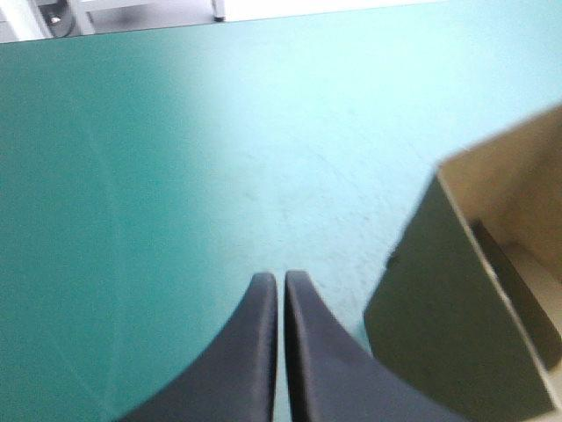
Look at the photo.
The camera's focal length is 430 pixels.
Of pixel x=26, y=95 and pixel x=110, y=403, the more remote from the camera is pixel x=26, y=95.
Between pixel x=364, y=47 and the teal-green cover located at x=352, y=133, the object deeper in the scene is pixel x=364, y=47.
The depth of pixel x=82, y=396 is 32cm.
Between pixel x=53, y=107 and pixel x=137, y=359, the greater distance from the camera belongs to pixel x=53, y=107.
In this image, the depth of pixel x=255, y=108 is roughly 50cm.
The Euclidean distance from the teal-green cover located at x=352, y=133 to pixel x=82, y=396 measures 35cm.
